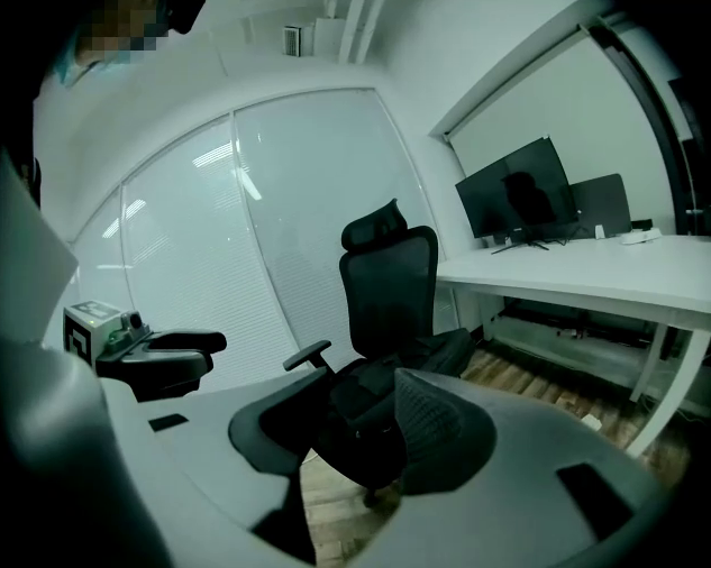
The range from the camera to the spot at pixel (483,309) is 124.6 centimeters.
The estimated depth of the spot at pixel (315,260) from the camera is 100.0 centimeters.
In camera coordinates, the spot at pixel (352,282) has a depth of 88.0 centimeters.
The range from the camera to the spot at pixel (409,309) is 65.4 centimeters.
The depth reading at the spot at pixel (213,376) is 88.8 centimeters.
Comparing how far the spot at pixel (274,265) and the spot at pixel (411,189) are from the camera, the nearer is the spot at pixel (274,265).
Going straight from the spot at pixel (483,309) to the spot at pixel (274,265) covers 163.2 centimeters.
